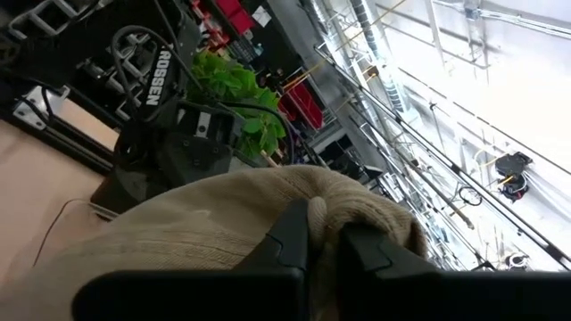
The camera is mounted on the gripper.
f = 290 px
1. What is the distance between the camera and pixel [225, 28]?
From the lens, pixel [225, 28] is about 2.10 m away.
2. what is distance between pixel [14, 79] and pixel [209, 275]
distance from pixel [14, 79] to pixel [209, 275] is roughly 0.67 m
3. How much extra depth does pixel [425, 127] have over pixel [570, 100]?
The range offset of pixel [425, 127] beyond pixel [570, 100] is 2.38 m.
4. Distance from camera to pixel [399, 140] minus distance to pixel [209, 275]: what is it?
Behind pixel [209, 275], at a greater camera distance, sits pixel [399, 140], by 5.61 m.
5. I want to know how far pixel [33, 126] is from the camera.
Pixel [33, 126] has a depth from the camera of 0.55 m.
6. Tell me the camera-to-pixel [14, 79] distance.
The camera is separated from pixel [14, 79] by 0.50 m.
